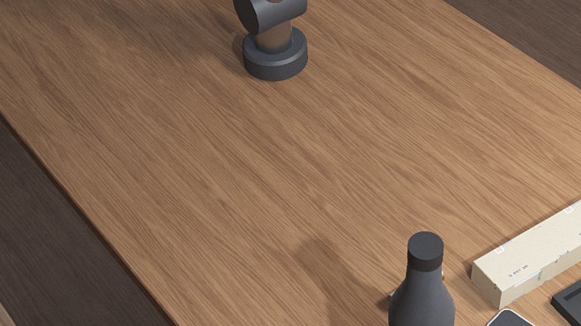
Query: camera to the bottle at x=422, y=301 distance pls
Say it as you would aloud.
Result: Eighty-one centimetres.
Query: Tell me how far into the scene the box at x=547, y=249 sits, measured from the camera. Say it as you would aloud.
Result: One hundred centimetres.
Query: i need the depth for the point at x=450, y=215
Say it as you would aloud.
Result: One hundred nine centimetres.
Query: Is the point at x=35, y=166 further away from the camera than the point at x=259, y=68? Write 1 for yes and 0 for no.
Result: 1
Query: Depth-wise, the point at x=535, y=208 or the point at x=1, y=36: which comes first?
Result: The point at x=535, y=208.
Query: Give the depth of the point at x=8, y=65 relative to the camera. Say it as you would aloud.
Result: One hundred thirty-three centimetres.
